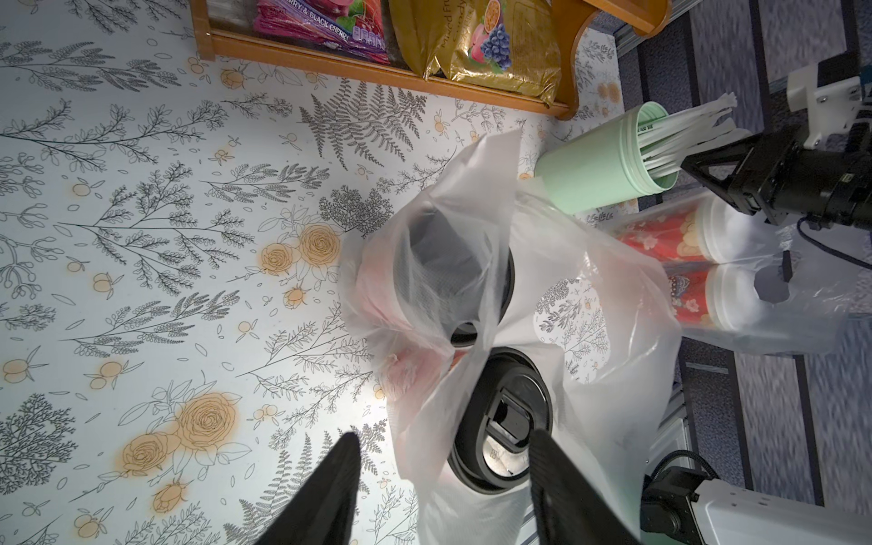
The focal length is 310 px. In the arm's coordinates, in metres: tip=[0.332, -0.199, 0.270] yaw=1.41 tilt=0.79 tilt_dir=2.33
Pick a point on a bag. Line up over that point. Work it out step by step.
Bag: pixel (488, 42)
Where the gripper would land: (310, 354)
Gap right in the picture ≈ 0.179 m
Gap up in the picture ≈ 0.352 m
Picture right, in the arm's axes = (cos(yaw), sin(yaw)) = (cos(1.41), sin(1.41)) = (0.160, 0.987)
Picture up, in the arm's axes = (-sin(yaw), cos(yaw)) = (-0.987, 0.160)
Move = gap right × picture right + gap up × picture up = 0.179 × (0.160, 0.987) + 0.352 × (-0.987, 0.160) = (-0.319, 0.233) m
Target = tip + move = (0.332, -0.199) + (-0.319, 0.233) = (0.013, 0.034) m
Length of the move = √((-0.319)² + 0.233²) = 0.395 m
Lined up before the move (within 0.02 m)? 0.395 ≥ 0.02, so no
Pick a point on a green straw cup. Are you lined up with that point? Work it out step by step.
Green straw cup: pixel (592, 173)
Where the gripper would land: (310, 354)
Gap right in the picture ≈ 0.318 m
Gap up in the picture ≈ 0.210 m
Picture right, in the arm's axes = (cos(yaw), sin(yaw)) = (cos(1.41), sin(1.41)) = (0.160, 0.987)
Picture up, in the arm's axes = (-sin(yaw), cos(yaw)) = (-0.987, 0.160)
Move = gap right × picture right + gap up × picture up = 0.318 × (0.160, 0.987) + 0.210 × (-0.987, 0.160) = (-0.156, 0.347) m
Target = tip + move = (0.332, -0.199) + (-0.156, 0.347) = (0.176, 0.148) m
Length of the move = √((-0.156)² + 0.347²) = 0.380 m
Lined up (within 0.02 m)? 0.380 ≥ 0.02, so no
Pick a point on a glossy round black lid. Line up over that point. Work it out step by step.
Glossy round black lid: pixel (510, 402)
Where the gripper would land: (310, 354)
Gap right in the picture ≈ 0.092 m
Gap up in the picture ≈ -0.014 m
Picture right, in the arm's axes = (cos(yaw), sin(yaw)) = (cos(1.41), sin(1.41)) = (0.160, 0.987)
Picture up, in the arm's axes = (-sin(yaw), cos(yaw)) = (-0.987, 0.160)
Move = gap right × picture right + gap up × picture up = 0.092 × (0.160, 0.987) + (-0.014) × (-0.987, 0.160) = (0.029, 0.089) m
Target = tip + move = (0.332, -0.199) + (0.029, 0.089) = (0.361, -0.110) m
Length of the move = √(0.029² + 0.089²) = 0.094 m
Lined up before the move (within 0.02 m)? 0.094 ≥ 0.02, so no
